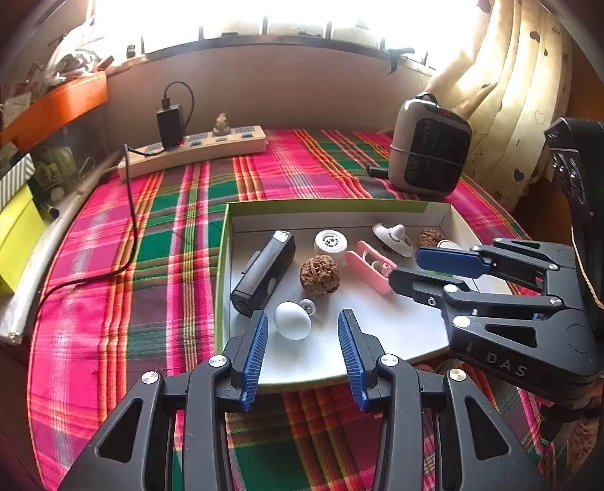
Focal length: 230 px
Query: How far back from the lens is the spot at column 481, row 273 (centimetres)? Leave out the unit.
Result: 12.1
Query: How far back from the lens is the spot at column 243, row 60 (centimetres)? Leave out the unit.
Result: 34.5
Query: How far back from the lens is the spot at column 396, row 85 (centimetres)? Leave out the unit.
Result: 42.9
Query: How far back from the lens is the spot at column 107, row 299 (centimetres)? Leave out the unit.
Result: 15.1
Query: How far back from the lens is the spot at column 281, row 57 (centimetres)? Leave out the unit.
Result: 35.7
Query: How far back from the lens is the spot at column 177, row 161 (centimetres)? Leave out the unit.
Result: 30.3
